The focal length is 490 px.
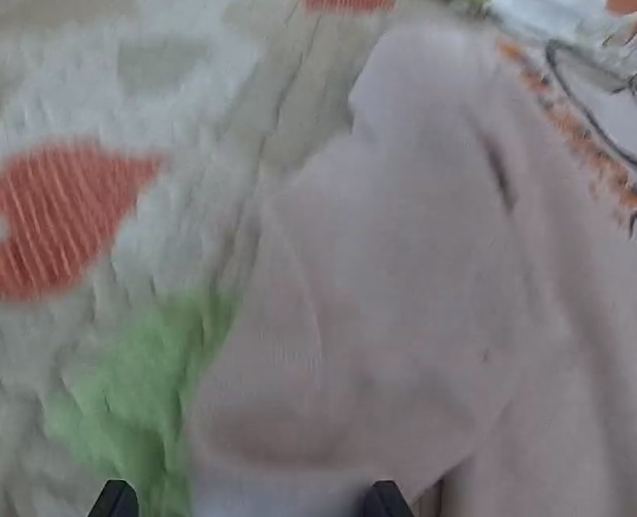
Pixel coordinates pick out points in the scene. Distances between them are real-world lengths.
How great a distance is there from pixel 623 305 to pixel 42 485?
279mm

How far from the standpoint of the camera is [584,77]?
0.401 meters

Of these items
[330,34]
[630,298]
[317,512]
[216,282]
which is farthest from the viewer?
[330,34]

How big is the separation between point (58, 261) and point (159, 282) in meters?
0.040

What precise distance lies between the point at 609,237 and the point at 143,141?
26.1cm

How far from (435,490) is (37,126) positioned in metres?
0.236

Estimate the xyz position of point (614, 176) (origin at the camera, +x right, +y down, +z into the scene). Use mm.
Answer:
(213, -70, 312)

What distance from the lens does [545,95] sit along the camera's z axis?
35.2cm

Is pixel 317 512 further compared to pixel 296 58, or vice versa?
pixel 296 58

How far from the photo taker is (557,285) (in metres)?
0.226

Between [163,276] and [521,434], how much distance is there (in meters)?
0.147

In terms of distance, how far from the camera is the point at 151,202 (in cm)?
19.4

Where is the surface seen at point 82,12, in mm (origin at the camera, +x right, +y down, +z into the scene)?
(-147, -175, 279)

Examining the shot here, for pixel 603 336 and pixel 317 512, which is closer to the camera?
pixel 317 512

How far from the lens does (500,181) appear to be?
0.263 meters

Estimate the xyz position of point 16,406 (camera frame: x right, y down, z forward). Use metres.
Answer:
(-0.096, 0.044, 0.132)

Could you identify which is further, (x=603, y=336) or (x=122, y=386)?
(x=603, y=336)

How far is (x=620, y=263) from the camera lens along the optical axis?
0.254 metres

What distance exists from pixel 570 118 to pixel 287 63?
22.0cm

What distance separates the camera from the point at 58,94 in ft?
0.741

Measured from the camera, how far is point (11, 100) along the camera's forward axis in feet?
0.710

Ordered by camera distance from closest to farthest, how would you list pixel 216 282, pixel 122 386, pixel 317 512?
pixel 317 512 → pixel 122 386 → pixel 216 282

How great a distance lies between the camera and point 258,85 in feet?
0.864
